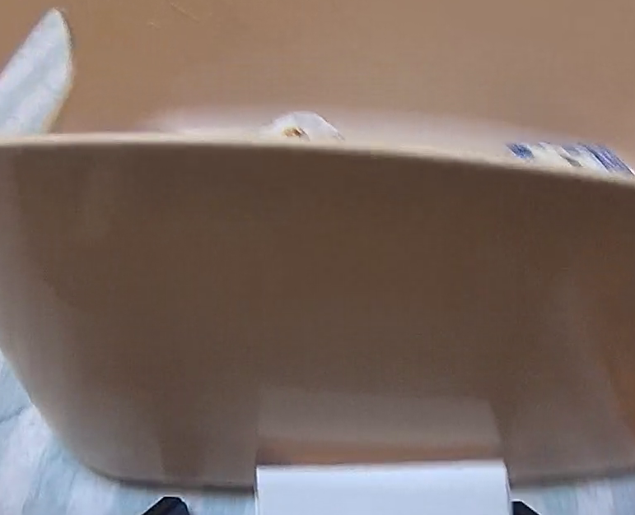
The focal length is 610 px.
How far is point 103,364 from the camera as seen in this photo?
0.345 ft

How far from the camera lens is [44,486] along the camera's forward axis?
14.8 cm

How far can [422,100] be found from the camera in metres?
0.282

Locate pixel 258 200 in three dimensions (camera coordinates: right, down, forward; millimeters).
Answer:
(-7, -7, 75)

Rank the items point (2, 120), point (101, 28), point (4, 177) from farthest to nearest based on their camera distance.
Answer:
point (2, 120)
point (101, 28)
point (4, 177)

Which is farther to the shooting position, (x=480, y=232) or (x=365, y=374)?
(x=365, y=374)

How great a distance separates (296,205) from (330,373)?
4.0cm

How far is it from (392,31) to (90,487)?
0.217 metres

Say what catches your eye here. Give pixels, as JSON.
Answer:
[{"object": "blue-and-white patterned packet", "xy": [575, 155]}]

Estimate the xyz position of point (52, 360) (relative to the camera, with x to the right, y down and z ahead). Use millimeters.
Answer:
(-51, 18, 108)

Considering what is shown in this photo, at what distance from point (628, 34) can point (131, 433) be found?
0.277m

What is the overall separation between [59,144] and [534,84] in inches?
10.19

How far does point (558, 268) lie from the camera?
0.086 m

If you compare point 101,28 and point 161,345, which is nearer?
point 161,345

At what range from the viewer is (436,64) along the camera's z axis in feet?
0.888

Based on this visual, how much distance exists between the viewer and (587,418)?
0.126 meters

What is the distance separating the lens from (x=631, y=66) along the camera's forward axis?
0.269 metres

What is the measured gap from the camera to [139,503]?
0.487 feet
